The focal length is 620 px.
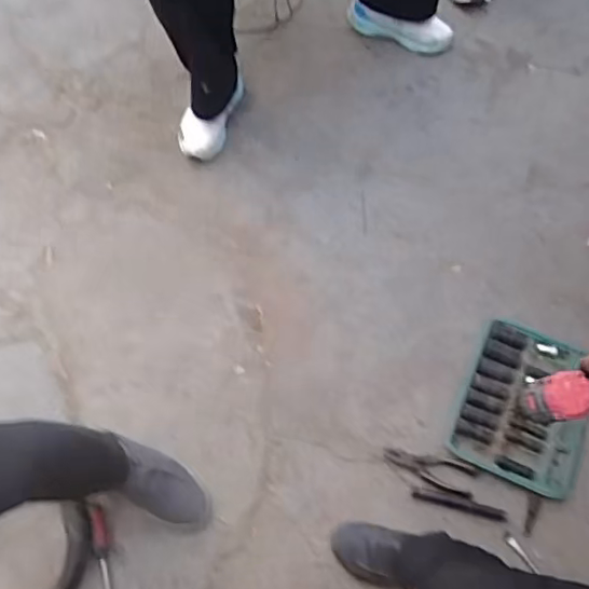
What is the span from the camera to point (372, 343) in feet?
4.46

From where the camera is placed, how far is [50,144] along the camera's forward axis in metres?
1.55

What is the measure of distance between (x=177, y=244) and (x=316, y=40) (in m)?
0.70

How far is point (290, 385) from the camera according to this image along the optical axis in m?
1.31

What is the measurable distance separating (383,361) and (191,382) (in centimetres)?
40.8

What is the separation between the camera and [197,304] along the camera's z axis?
4.489 feet

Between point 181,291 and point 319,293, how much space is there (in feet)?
1.01

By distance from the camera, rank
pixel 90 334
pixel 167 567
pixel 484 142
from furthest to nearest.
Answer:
pixel 484 142, pixel 90 334, pixel 167 567

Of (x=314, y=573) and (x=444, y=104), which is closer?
(x=314, y=573)

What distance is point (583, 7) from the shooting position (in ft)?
5.59

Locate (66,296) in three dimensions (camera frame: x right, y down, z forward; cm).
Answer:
(-49.7, 0.4, 136.2)

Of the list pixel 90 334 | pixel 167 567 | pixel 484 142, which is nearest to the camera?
pixel 167 567

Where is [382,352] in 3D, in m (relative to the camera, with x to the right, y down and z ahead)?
(0.190, 0.125, 1.349)

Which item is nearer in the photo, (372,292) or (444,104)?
(372,292)

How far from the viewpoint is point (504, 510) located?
1194 mm

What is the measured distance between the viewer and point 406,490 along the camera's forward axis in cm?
122.1

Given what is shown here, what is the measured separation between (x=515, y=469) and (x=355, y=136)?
0.86 meters

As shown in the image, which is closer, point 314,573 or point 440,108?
point 314,573

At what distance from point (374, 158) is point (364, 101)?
0.548ft

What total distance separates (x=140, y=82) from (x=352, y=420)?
40.91 inches

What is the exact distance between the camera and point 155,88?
166.4 cm

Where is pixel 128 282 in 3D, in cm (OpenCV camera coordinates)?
(-36.6, -2.7, 138.1)

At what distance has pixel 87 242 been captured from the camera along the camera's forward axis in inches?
55.55
